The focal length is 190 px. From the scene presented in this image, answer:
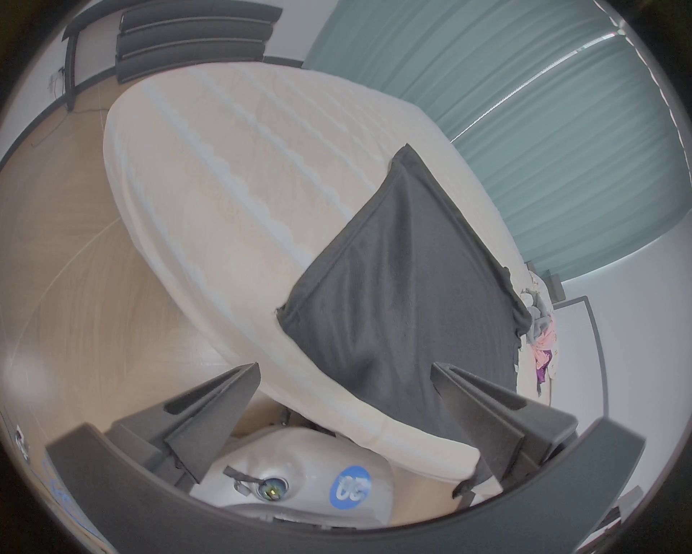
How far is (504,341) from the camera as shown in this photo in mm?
336

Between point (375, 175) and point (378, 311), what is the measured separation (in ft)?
0.663

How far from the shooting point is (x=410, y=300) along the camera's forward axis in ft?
0.647

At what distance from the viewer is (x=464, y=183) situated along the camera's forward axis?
608 millimetres

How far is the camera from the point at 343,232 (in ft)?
0.600

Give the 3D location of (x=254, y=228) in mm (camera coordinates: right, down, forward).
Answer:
(-73, -39, 140)

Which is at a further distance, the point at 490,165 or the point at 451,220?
the point at 490,165

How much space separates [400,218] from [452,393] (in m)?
0.213

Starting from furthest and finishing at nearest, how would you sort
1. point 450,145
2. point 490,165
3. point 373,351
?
point 490,165, point 450,145, point 373,351

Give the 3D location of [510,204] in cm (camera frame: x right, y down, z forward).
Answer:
(136.2, -59.4, 116.3)

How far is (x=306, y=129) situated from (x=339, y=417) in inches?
13.39

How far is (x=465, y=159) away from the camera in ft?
3.833

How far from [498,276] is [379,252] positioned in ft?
1.374

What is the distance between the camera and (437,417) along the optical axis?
16.7 centimetres

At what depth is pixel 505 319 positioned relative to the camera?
0.374m

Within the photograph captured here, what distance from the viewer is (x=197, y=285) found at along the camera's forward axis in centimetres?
12.7

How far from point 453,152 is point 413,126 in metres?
0.441

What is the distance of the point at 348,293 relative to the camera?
0.532ft

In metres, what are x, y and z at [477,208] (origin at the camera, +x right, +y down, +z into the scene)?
(0.480, -0.248, 0.572)

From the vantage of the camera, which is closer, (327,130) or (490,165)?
(327,130)

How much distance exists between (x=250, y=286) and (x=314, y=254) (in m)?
0.059

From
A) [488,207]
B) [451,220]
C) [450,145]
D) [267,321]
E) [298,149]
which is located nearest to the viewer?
[267,321]

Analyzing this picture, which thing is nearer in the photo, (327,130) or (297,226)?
(297,226)
